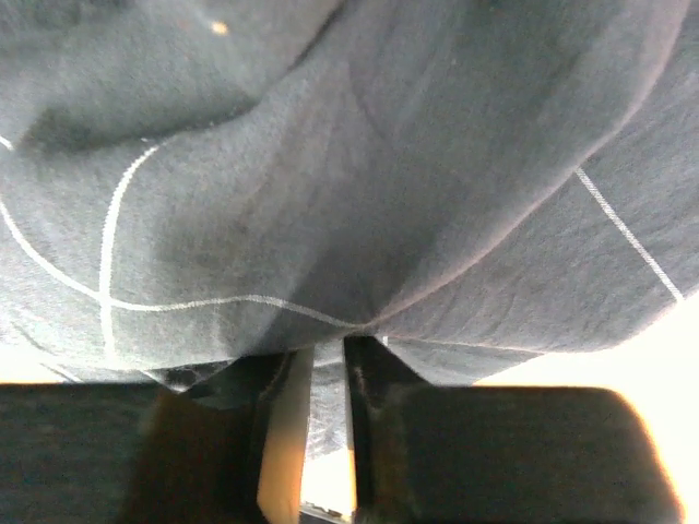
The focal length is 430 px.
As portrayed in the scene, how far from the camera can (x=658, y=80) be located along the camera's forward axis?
8.9 centimetres

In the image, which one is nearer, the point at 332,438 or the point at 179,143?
the point at 179,143

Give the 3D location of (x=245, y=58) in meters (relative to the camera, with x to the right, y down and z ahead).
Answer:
(-0.020, -0.039, 0.082)

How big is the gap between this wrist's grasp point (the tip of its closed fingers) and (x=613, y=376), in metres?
0.109

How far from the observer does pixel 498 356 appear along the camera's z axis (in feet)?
0.486

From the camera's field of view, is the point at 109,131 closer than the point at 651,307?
Yes

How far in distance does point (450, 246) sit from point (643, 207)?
5.1 centimetres

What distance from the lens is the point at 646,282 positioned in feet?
0.369

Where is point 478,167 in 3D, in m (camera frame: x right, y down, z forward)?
(0.029, -0.020, 0.093)

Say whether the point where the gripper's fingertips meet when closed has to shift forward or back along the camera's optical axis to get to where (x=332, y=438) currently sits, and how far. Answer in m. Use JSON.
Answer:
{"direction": "forward", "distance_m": 0.026}

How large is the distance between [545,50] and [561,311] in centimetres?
6.7

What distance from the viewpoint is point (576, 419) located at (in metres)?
0.033

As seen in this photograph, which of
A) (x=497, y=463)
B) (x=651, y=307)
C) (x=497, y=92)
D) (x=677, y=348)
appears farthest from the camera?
(x=677, y=348)

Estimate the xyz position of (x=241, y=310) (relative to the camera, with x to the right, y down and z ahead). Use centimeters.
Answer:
(-2.5, 1.2, 10.2)

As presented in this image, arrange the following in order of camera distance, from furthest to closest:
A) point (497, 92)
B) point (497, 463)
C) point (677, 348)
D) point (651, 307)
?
point (677, 348)
point (651, 307)
point (497, 92)
point (497, 463)

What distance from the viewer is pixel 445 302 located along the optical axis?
0.112m

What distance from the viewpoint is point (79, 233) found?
9.4cm

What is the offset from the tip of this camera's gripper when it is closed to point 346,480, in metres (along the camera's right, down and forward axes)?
(0.007, 0.095, 0.070)

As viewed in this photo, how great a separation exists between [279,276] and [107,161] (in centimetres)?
4.4

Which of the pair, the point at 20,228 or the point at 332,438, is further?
the point at 332,438

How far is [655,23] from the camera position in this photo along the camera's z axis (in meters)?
0.082

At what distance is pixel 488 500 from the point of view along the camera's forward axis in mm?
29

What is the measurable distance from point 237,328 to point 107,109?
0.055m

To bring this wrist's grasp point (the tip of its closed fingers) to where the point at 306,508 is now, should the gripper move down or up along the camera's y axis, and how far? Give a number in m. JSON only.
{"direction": "down", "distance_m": 0.126}

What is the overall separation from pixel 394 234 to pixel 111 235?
63mm

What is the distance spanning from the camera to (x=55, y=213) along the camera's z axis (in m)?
0.092

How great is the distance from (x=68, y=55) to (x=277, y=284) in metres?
0.063
